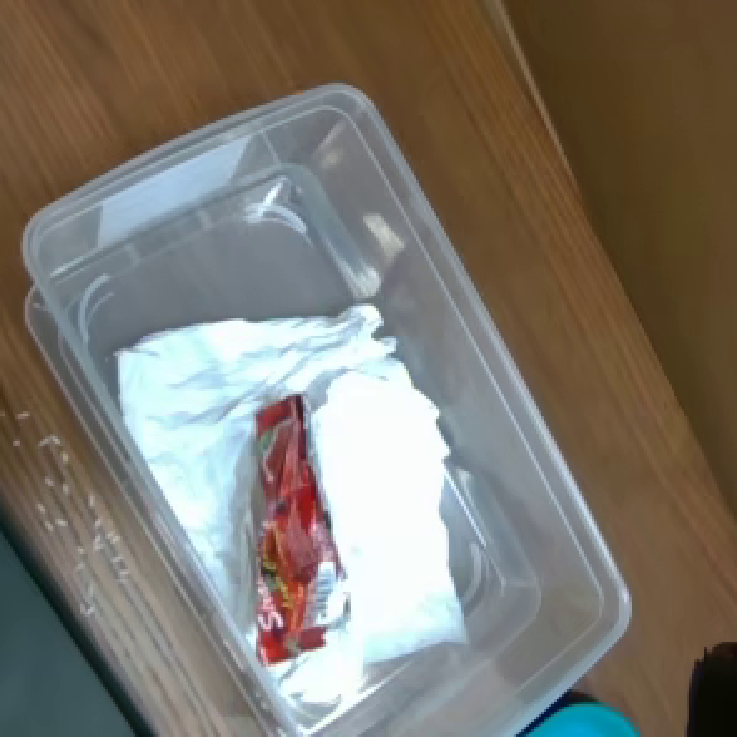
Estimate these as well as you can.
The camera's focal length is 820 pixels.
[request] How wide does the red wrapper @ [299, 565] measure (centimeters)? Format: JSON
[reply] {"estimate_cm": 4}
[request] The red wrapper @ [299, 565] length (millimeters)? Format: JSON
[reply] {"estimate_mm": 130}
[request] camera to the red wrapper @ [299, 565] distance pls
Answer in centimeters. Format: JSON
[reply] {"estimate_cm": 41}
